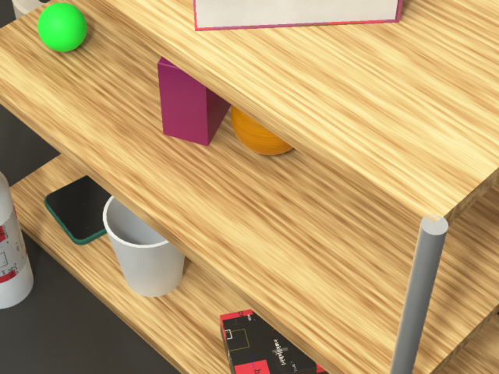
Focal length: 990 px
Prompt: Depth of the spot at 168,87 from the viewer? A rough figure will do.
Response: It's roughly 77 centimetres from the lens.

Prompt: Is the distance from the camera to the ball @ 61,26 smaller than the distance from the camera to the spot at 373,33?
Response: No.

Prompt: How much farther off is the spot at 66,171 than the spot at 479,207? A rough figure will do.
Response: 29 centimetres, approximately.

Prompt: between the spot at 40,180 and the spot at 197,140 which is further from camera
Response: The farther one is the spot at 40,180.

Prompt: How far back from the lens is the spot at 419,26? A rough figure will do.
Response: 61 centimetres or so.

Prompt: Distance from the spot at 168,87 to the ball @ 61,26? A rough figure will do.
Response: Somewhere around 14 centimetres.

